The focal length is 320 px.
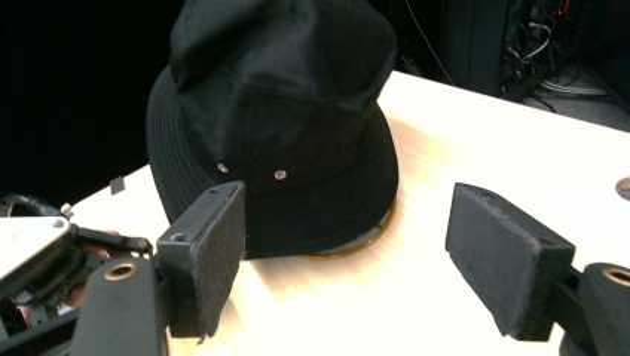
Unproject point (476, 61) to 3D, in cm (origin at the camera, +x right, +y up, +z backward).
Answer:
(67.2, 48.7, -132.5)

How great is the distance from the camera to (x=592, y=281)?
6.0cm

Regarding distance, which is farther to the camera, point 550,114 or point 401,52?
point 401,52

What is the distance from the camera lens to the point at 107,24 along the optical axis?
3.075ft

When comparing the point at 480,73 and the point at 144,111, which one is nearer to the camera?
the point at 144,111

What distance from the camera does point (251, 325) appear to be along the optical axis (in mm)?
298

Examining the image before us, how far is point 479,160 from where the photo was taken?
374 millimetres

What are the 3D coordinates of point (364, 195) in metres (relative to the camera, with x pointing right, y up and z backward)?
(0.046, -0.014, -0.289)

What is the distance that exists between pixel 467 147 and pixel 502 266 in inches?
14.00

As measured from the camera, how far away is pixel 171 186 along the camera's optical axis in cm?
28.1

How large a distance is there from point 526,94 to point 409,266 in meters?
1.59

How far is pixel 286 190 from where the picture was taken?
25.4 cm

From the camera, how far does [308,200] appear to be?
0.868ft

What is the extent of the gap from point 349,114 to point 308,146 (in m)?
0.04

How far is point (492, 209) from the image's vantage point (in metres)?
0.08

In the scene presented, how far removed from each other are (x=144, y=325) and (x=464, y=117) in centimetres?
46.4

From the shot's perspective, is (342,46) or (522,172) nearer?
(342,46)

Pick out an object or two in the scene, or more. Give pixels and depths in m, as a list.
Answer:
- hat (275, 111): 0.203 m
